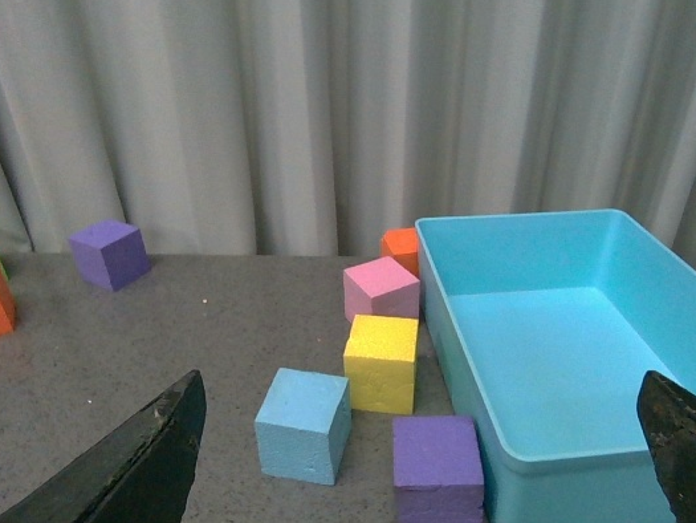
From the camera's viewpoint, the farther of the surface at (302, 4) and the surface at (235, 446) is the surface at (302, 4).
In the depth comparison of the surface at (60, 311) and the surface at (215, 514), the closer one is the surface at (215, 514).
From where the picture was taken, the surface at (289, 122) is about 65 cm away.
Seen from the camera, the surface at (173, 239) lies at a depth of 74 cm.
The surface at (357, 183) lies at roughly 72 cm from the camera.
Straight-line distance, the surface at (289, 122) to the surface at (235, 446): 38 cm.
